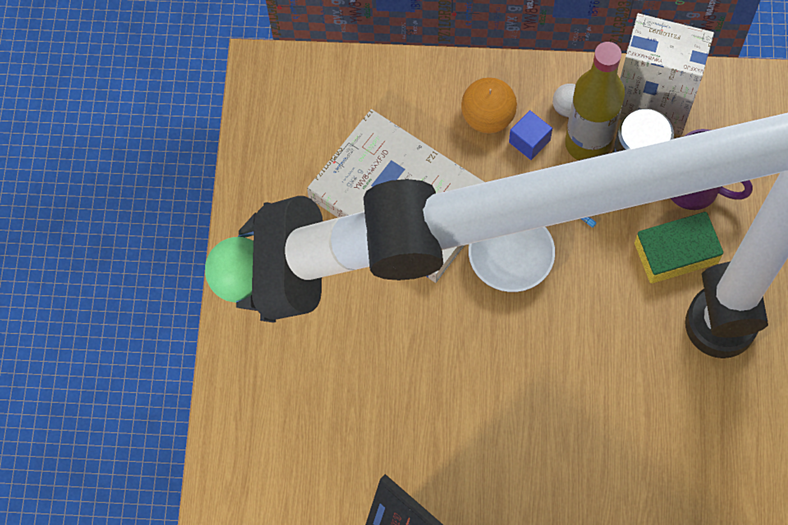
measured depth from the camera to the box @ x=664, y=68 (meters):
1.82
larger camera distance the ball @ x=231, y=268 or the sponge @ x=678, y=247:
sponge
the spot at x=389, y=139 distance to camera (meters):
1.93
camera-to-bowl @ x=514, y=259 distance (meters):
1.90
